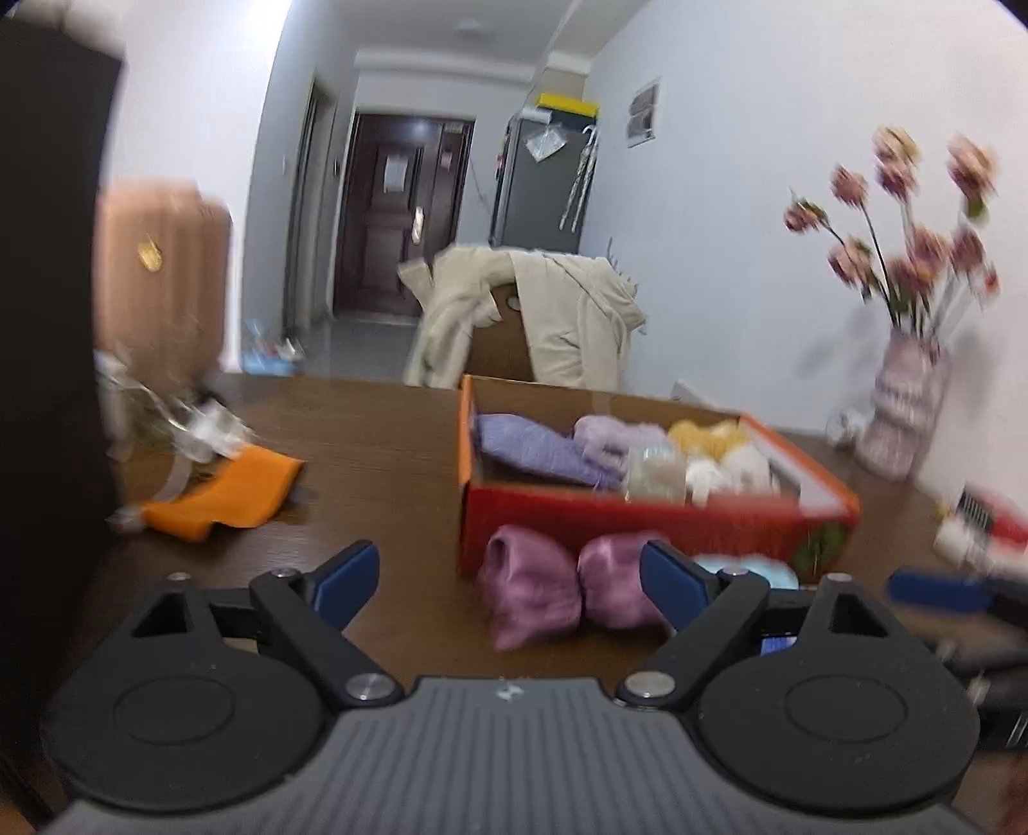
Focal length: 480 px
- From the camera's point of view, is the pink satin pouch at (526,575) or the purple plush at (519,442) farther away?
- The purple plush
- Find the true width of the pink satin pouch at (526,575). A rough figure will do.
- About 0.05 m
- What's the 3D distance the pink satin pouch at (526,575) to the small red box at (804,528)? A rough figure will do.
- About 0.23 m
